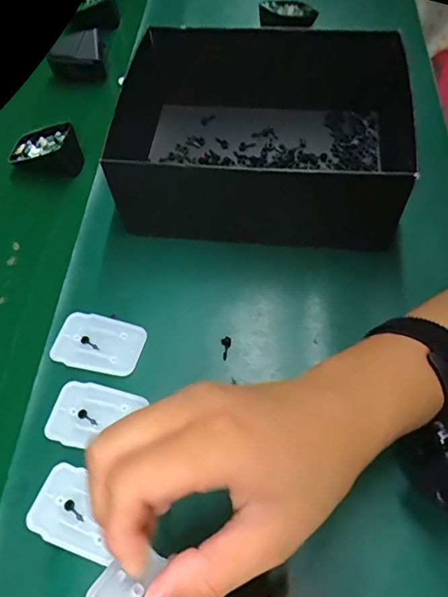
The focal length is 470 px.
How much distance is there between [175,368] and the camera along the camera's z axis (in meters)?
0.354

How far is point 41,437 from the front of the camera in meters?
0.331

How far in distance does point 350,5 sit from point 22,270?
65.6 centimetres

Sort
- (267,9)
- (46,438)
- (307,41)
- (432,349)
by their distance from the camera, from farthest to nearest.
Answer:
(267,9) > (307,41) > (46,438) > (432,349)

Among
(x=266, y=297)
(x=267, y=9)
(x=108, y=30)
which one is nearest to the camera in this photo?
(x=266, y=297)

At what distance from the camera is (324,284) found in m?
0.386

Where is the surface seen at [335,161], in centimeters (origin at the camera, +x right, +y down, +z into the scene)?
(10.9, -13.5, 46.1)

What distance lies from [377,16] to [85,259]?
1.947 ft

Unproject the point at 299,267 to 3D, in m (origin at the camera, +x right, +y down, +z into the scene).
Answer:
(0.063, -0.026, 0.393)

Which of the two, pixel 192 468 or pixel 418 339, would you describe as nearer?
pixel 192 468

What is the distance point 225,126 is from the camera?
0.493 m

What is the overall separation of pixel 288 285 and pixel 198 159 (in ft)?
0.554

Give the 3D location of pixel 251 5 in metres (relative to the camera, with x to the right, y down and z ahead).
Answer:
(0.039, -0.410, 0.655)

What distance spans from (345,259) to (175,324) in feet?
0.501

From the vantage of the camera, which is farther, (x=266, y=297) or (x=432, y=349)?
(x=266, y=297)

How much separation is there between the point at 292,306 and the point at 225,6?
1.648 ft

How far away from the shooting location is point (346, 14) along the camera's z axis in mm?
737

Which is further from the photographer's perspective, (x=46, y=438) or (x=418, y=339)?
(x=46, y=438)

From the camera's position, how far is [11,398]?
1.179ft

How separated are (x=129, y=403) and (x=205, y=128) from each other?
0.307m

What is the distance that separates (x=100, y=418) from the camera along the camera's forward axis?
33.2 centimetres

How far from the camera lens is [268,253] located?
403 millimetres

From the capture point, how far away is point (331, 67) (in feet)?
1.564
